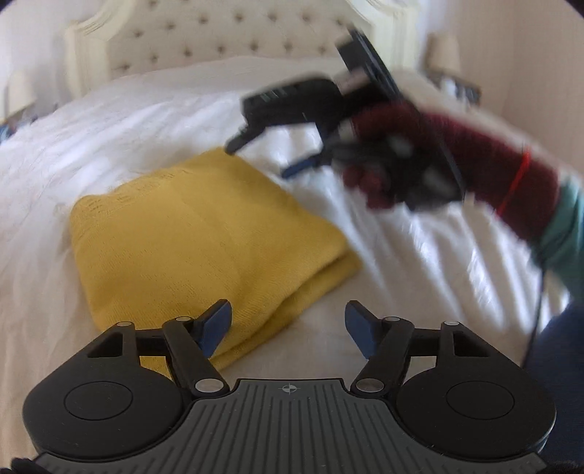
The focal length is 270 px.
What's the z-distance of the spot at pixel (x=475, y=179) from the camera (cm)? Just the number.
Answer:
17.1
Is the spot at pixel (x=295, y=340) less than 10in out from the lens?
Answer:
Yes.
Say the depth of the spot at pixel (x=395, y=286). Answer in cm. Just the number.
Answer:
19.9
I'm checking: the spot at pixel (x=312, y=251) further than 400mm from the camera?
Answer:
No.
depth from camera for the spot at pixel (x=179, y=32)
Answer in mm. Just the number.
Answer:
846
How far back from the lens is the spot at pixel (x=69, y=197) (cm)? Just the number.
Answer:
25.8
